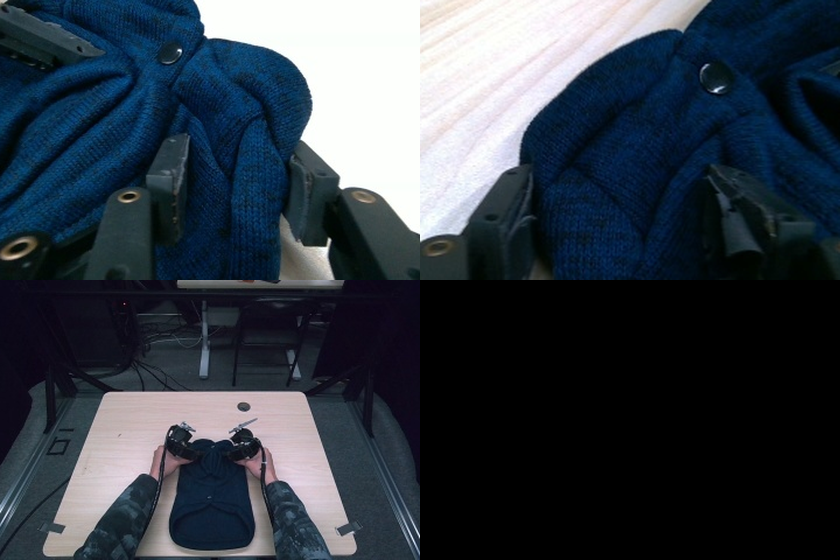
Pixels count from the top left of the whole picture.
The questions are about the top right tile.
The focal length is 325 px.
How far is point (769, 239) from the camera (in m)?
0.064
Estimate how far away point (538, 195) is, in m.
0.094
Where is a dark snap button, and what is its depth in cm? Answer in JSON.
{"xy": [714, 76], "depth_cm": 10.4}
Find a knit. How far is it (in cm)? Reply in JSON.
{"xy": [636, 179], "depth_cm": 9.1}
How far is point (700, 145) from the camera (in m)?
0.098
